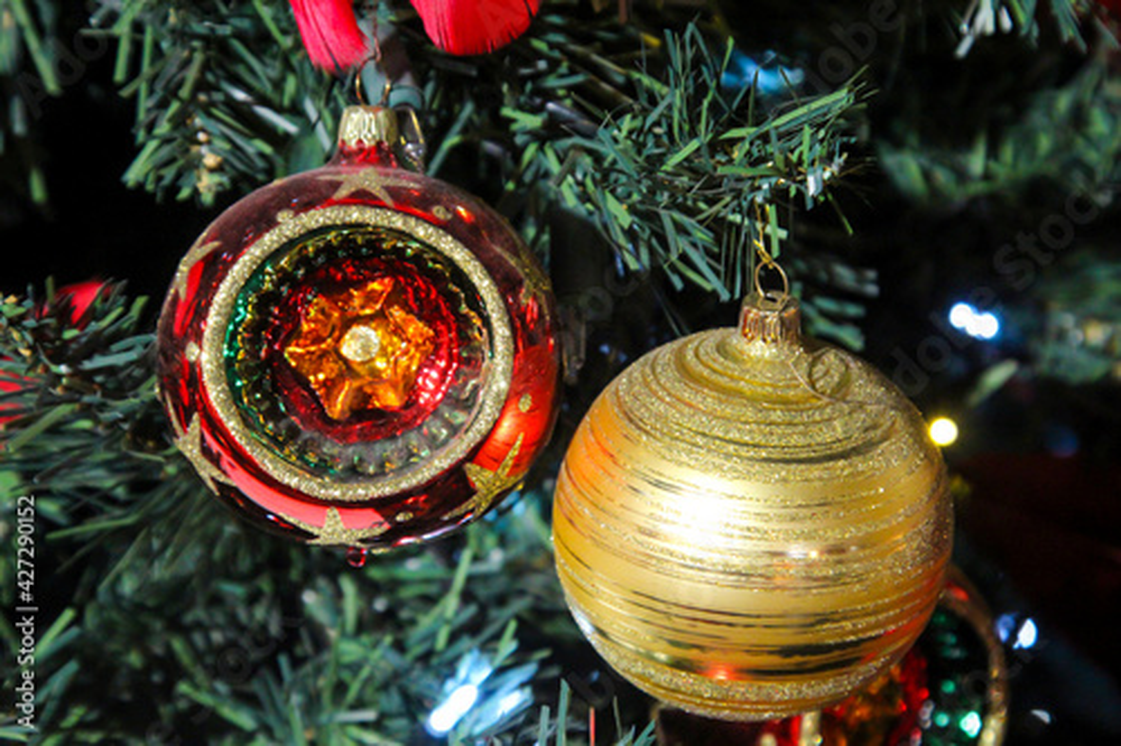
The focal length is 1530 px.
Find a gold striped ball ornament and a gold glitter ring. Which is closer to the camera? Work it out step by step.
Gold striped ball ornament: at (752, 523), depth: about 28.4 cm
Gold glitter ring: at (400, 476), depth: about 31.7 cm
Comparison: 28.4 < 31.7
Answer: gold striped ball ornament
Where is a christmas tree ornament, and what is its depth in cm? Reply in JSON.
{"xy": [362, 352], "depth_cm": 32.9}
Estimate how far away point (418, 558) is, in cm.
41.1
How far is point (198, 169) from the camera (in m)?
0.363
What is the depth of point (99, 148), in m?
0.392
